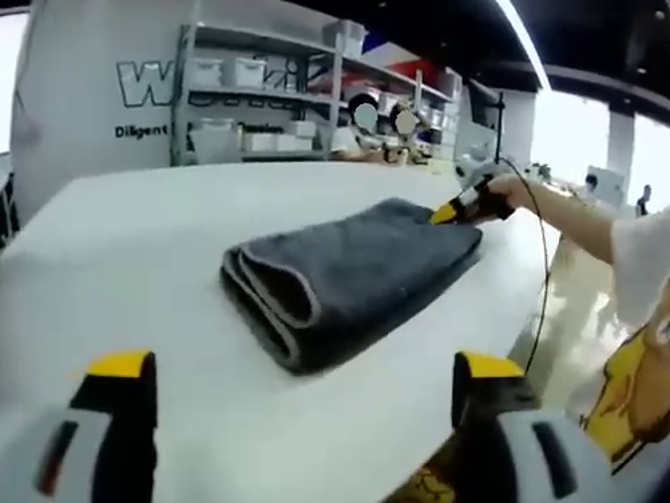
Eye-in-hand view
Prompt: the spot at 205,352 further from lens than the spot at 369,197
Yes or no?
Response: no

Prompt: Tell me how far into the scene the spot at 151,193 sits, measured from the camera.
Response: 58.3cm

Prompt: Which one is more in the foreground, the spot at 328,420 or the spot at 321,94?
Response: the spot at 328,420

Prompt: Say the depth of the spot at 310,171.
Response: 104.7cm

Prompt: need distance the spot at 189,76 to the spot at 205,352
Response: 217.2cm

